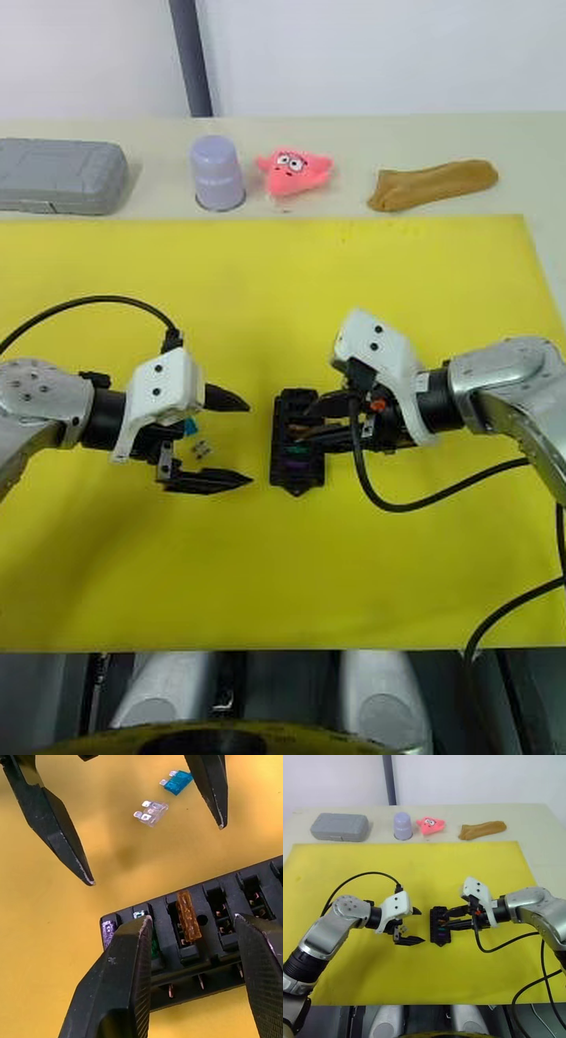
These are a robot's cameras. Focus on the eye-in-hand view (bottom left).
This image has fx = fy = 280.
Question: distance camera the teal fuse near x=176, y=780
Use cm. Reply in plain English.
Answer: Estimated at 18.8 cm.

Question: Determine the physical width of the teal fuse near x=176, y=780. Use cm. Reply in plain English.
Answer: 1.9 cm, roughly.

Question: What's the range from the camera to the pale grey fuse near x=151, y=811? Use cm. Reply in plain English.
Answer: I'd estimate 18.6 cm.

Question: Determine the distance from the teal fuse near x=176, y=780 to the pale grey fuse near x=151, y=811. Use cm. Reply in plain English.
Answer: Just about 2.7 cm.

